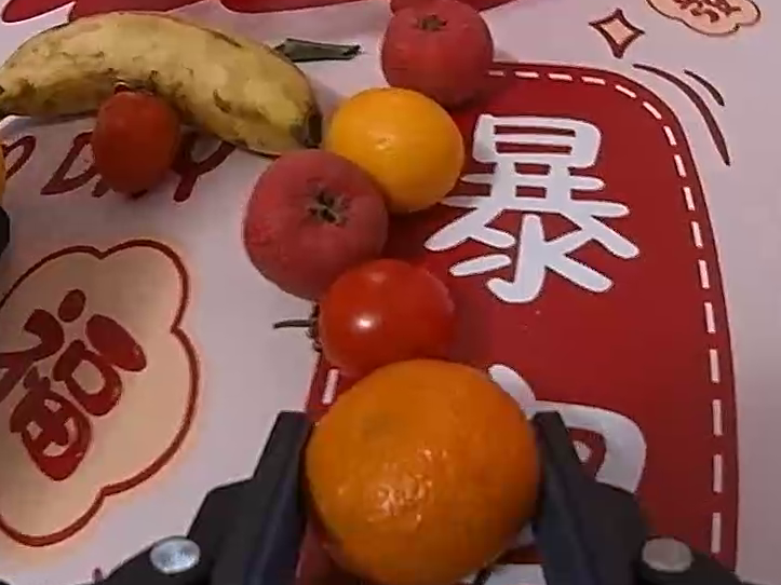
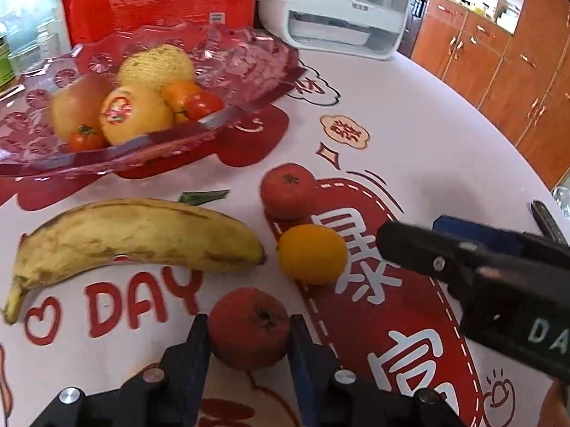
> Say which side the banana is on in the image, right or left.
left
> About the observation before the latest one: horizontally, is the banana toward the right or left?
left
